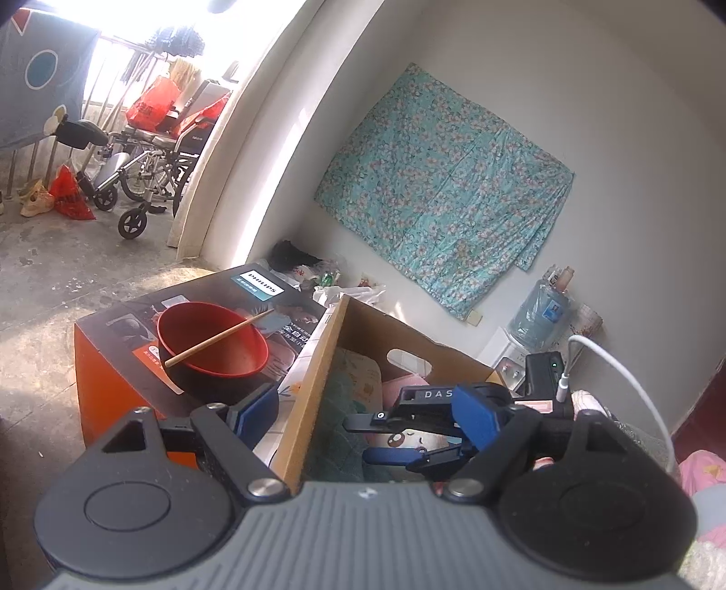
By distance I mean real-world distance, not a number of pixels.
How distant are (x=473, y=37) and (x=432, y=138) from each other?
810 mm

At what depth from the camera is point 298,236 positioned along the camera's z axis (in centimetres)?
213.5

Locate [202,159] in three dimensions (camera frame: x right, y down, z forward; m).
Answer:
(-0.805, -0.734, 1.389)

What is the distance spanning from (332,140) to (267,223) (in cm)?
63.8

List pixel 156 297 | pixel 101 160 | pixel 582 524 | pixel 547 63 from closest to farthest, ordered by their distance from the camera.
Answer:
1. pixel 582 524
2. pixel 156 297
3. pixel 101 160
4. pixel 547 63

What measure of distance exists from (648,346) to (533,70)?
6.940 ft

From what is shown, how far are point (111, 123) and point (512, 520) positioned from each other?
2.41 meters

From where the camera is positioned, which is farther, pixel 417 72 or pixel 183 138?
pixel 417 72

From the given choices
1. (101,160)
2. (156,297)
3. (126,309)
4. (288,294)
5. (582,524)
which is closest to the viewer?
(582,524)

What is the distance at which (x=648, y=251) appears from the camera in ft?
5.68

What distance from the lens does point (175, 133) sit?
4.761ft

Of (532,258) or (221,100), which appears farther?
(532,258)

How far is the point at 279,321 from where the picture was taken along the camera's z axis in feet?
2.24

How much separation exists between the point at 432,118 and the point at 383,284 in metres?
1.10

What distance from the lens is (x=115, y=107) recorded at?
1.38 m

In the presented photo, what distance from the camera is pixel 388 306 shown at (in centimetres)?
220.9

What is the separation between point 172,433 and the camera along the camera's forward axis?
0.08 meters

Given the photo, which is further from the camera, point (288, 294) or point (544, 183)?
point (544, 183)

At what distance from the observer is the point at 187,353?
34.3 centimetres

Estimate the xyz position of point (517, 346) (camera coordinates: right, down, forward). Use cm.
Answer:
(88.8, 21.7, 186.0)

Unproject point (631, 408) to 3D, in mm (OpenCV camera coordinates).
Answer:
(2036, 757, 1949)

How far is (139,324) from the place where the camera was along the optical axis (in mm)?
445

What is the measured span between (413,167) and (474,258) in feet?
2.20
